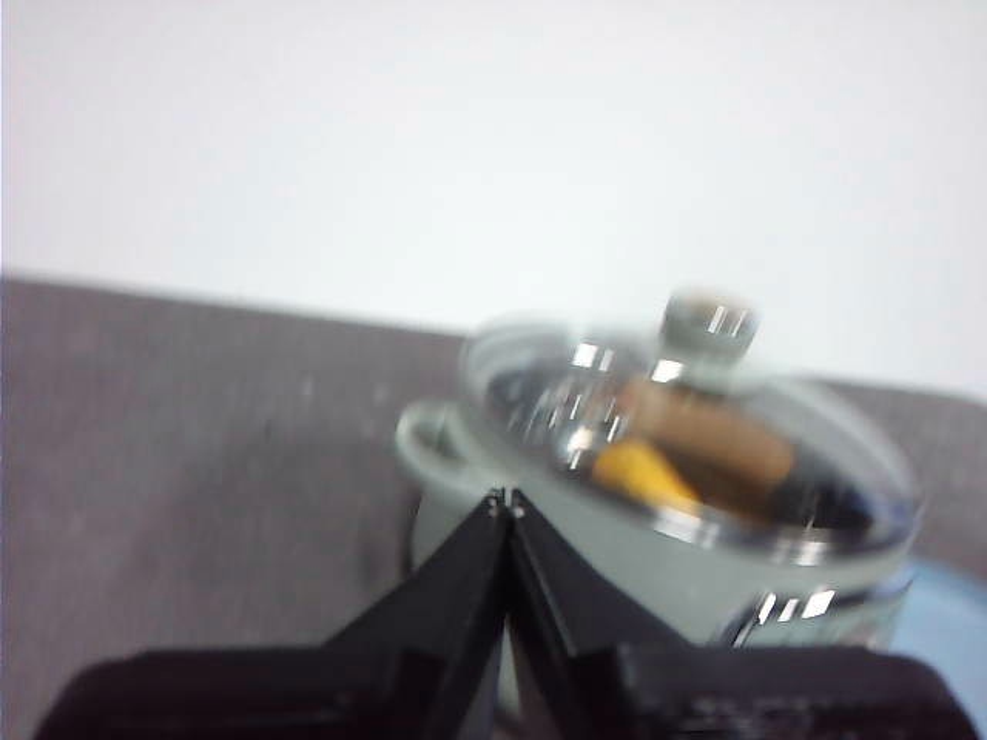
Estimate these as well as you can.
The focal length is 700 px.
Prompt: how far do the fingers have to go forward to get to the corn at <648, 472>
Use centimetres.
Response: 23.4 centimetres

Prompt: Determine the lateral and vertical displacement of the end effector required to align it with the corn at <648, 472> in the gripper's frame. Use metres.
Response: 0.081 metres right, then 0.120 metres down

